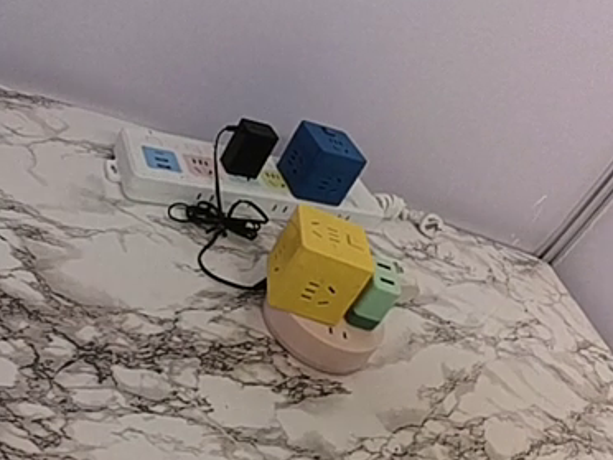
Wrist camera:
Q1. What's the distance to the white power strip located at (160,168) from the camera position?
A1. 457 mm.

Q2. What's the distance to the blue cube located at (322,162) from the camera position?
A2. 531 mm.

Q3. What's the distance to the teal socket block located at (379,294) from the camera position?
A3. 423 mm.

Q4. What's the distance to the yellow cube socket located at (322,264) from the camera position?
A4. 390 mm.

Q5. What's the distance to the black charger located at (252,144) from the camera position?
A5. 504 mm.

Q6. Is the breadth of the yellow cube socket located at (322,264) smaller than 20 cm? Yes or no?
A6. Yes.

